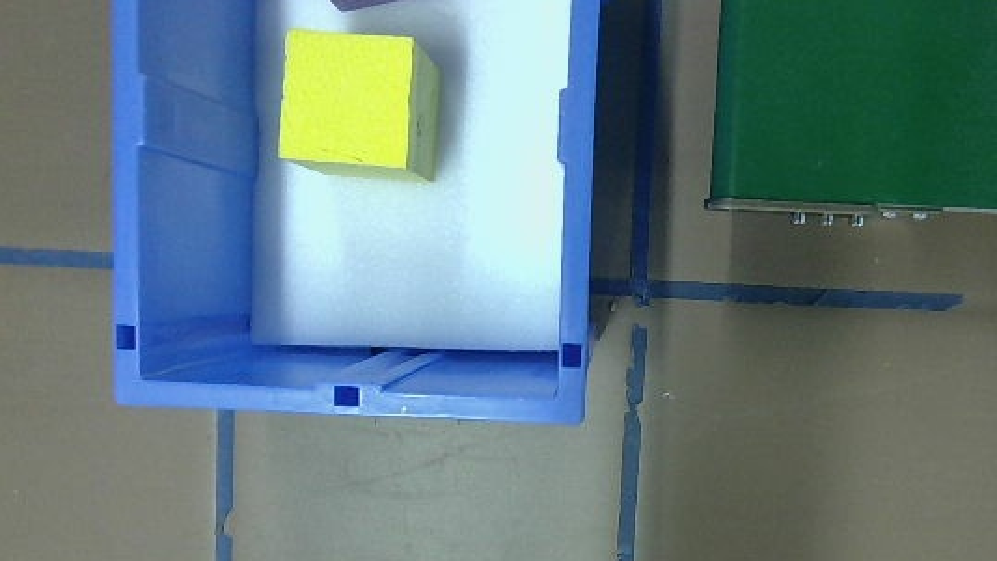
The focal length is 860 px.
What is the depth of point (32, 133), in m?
0.50
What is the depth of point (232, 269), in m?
0.44
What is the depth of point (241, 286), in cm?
45.5
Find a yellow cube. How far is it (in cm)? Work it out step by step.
Position in the image: (356, 105)
Edge pixels: (281, 99), (437, 110)
Size in pixels = √((437 − 281)² + (110 − 99)²) = 156 px
True size ≈ 7.5 cm
Distance from the camera = focal length × true size ÷ size in pixels = 860 × 7.5 ÷ 156 = 41.3 cm
